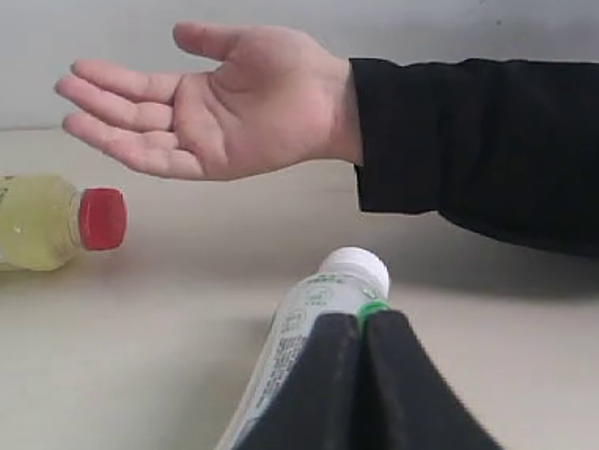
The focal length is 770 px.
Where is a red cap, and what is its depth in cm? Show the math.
Location: (104, 208)
Endpoints: (102, 189), (102, 249)
Size in pixels = 249 - 189 = 60 px
Real size: about 3.8 cm
Depth = focal length * real size / size in pixels = 770 * 3.8 / 60 = 48.8 cm
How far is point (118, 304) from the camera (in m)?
0.480
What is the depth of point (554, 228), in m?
0.407
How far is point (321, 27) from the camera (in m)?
0.670
